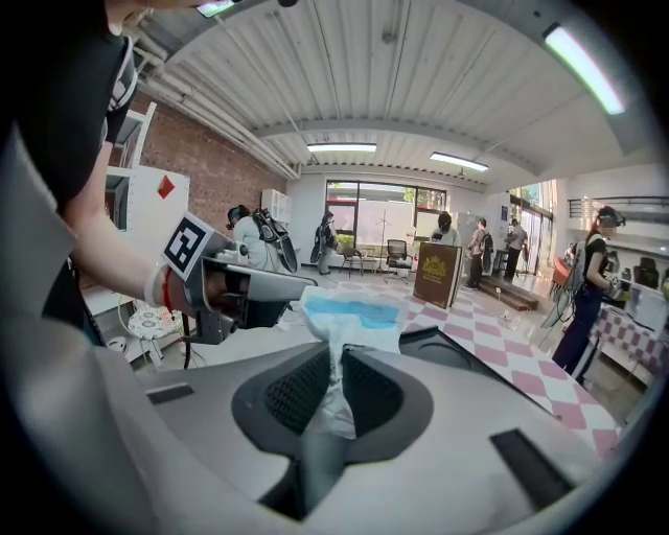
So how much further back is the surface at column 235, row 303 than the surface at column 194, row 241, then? 4.5 cm
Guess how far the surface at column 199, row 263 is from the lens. 13.6 cm
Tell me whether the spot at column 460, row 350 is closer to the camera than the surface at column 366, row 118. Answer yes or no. yes
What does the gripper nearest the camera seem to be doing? Holding a white and blue sheet
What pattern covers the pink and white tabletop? Checkered
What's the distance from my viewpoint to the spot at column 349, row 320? 11.4 cm
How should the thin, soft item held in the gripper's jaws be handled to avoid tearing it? Grip gently, don't pull hard
